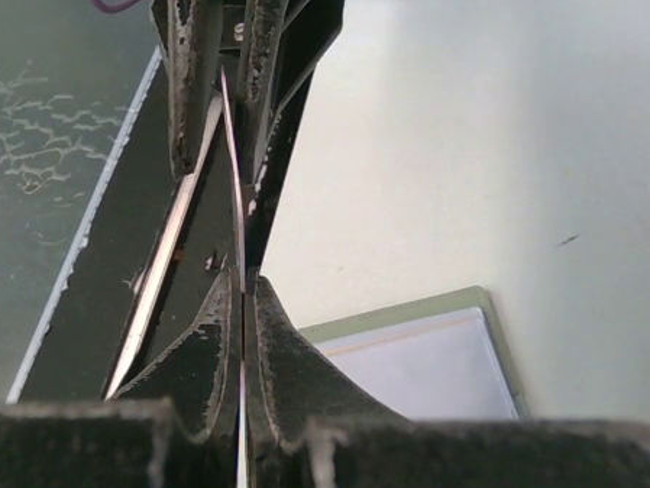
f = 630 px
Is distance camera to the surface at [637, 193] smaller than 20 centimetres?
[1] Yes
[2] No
[2]
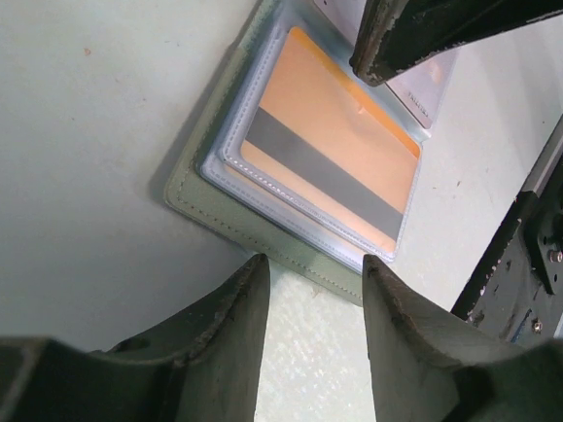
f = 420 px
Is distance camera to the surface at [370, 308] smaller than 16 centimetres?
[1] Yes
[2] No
[1]
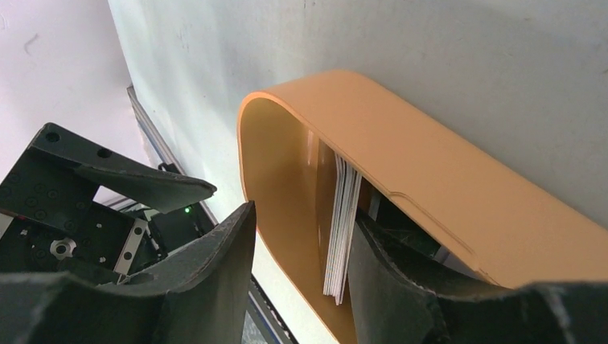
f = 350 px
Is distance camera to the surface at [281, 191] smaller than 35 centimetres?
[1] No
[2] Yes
[2]
